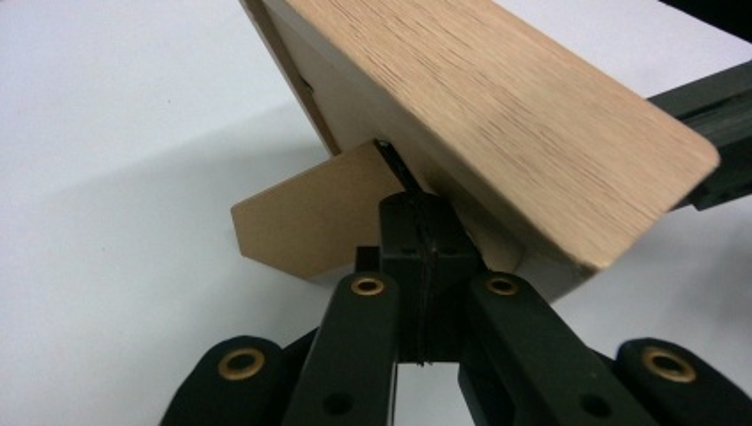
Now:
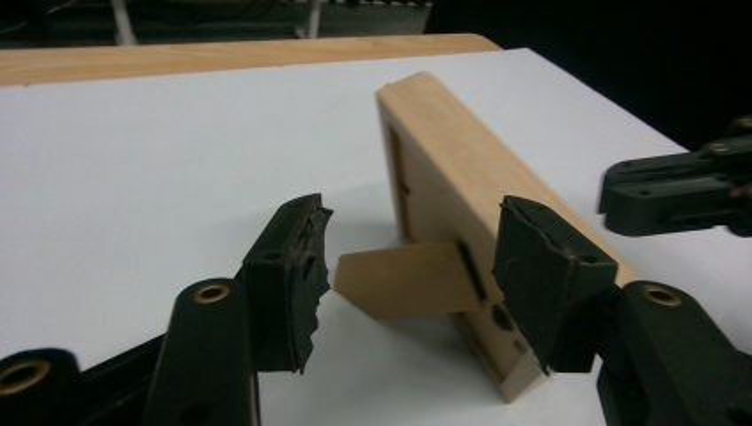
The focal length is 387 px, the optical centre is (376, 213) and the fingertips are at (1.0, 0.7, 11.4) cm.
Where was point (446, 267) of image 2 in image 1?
[371, 184]
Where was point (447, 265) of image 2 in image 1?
[373, 181]
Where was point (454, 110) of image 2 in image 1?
out of view
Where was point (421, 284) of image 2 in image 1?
[346, 218]
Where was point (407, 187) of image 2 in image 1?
[307, 82]
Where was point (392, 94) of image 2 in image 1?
out of view
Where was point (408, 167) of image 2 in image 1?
[298, 55]
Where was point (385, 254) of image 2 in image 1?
[286, 190]
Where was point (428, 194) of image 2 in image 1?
[333, 86]
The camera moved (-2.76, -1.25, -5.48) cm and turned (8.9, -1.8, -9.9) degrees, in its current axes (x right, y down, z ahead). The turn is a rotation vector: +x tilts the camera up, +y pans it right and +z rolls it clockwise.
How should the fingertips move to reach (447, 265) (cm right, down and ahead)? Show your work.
Same point in image 1: (373, 181)
Lens distortion: small
With the camera's turn undone = (373, 181) rotated by (-8.9, 1.8, 9.9) degrees = (385, 242)
Disparity in x = 385 − 447 = -62 px
Pixels from centre = 385 − 376 = 9 px
Depth = (focal length × move right − pixels from centre × move ahead) / disparity = (387 × (-2.76) − 9 × (-5.48)) / (-62) = (-1068.12 − (-49.32)) / (-62) = -1018.8 / (-62) = 16.4 cm
Right of the camera = (x − centre x) × depth / focal length = (447 − 376) × 16.4 / 387 = 3.0 cm
Down from the camera = (y − centre y) × depth / focal length = (265 − 213) × 16.4 / 387 = 2.2 cm
Offset = (right, down, depth) − fingertips = (3.0, 2.2, 16.4) − (1.0, 0.7, 11.4) = (2.0, 1.5, 5.0) cm
If I closed now, would that point be between the fingertips? no
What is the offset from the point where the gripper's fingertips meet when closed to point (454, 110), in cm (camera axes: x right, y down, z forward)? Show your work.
Same point in image 1: out of view, so can't triangulate
Depth ≈ 15.6 cm
Right of the camera = (x − centre x) × depth / focal length = (454 − 376) × 15.6 / 387 = 3.1 cm
Down from the camera = (y − centre y) × depth / focal length = (110 − 213) × 15.6 / 387 = -4.2 cm
Offset = (right, down, depth) − fingertips = (3.1, -4.2, 15.6) − (1.0, 0.7, 11.4) = (2.1, -4.9, 4.2) cm
If I closed now, would that point be between the fingertips? no
